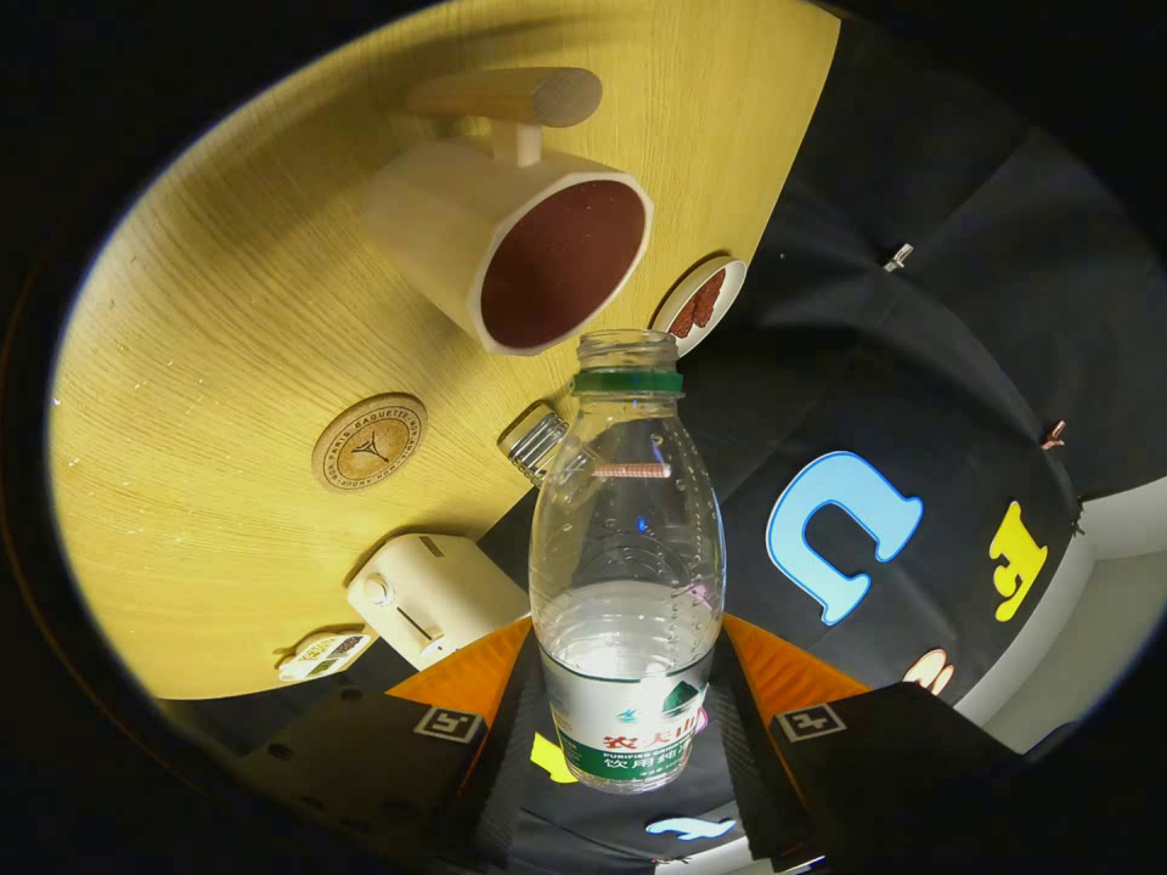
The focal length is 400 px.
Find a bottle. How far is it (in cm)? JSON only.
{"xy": [629, 571], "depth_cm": 9.9}
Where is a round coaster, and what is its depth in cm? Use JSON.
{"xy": [370, 441], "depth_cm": 23.4}
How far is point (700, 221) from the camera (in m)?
0.378
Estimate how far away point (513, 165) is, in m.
0.097
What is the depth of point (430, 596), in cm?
30.1
